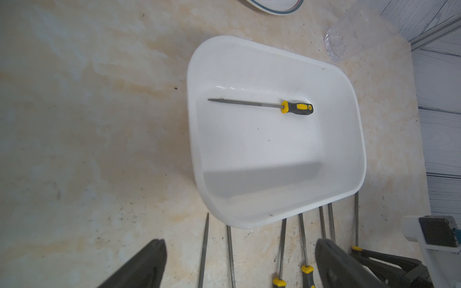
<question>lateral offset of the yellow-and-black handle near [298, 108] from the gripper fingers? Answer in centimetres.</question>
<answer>9.9 centimetres to the right</answer>
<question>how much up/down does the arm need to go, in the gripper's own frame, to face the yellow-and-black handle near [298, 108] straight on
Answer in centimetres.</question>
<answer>2.9 centimetres up</answer>
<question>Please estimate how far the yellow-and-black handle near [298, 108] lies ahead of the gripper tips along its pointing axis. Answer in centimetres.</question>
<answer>18.2 centimetres</answer>
